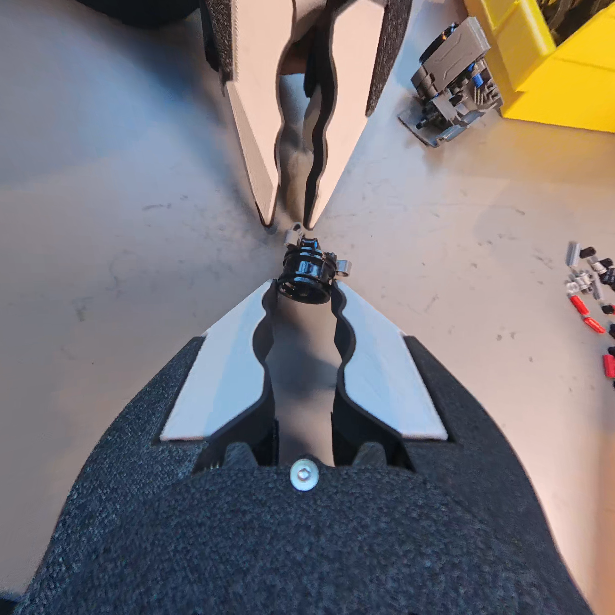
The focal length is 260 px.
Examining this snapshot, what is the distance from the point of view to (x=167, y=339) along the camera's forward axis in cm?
13.7

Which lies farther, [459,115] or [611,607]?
[459,115]

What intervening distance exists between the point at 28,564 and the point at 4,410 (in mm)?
63

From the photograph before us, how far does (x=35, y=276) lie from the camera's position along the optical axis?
0.132 metres

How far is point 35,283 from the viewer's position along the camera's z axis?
13.1 centimetres

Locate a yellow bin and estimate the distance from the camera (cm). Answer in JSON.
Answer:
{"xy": [559, 79], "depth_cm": 20.6}

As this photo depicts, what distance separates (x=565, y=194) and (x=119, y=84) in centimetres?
36.5

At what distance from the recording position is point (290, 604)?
3.7cm

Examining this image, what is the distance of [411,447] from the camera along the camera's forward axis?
0.060 metres

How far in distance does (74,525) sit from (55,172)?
0.602 ft

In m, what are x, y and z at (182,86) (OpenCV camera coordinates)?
(-0.087, -0.153, 0.179)

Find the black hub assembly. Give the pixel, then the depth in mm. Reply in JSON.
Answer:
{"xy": [307, 273], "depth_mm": 130}

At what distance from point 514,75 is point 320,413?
0.302 meters

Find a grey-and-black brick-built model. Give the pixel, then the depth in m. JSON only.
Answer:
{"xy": [455, 83], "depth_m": 0.214}

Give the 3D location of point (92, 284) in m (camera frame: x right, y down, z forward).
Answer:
(-0.114, -0.012, 0.137)

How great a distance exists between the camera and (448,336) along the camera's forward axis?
0.173m

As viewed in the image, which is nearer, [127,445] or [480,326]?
[127,445]

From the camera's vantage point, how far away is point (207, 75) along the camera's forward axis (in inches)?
7.30

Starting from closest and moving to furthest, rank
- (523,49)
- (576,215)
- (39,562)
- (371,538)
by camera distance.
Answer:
(371,538)
(39,562)
(523,49)
(576,215)

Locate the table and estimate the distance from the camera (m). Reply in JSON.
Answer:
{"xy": [133, 199], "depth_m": 0.152}

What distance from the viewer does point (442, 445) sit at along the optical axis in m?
0.061
